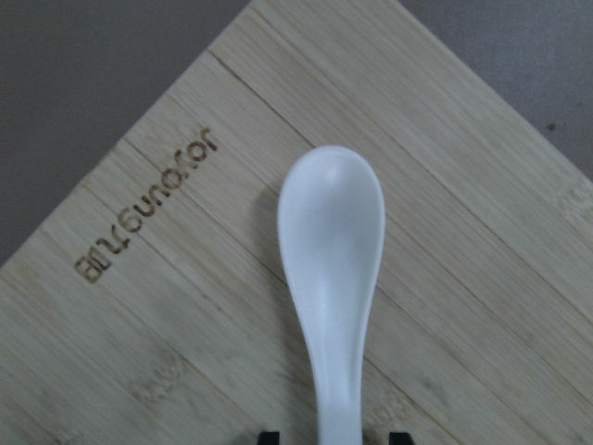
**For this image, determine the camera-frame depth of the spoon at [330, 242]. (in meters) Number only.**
0.148

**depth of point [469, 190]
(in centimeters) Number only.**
16.2

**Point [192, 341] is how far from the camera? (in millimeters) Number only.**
157

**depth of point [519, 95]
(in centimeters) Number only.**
17.9

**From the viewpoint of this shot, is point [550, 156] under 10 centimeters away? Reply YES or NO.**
NO.

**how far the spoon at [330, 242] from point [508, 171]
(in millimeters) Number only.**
75

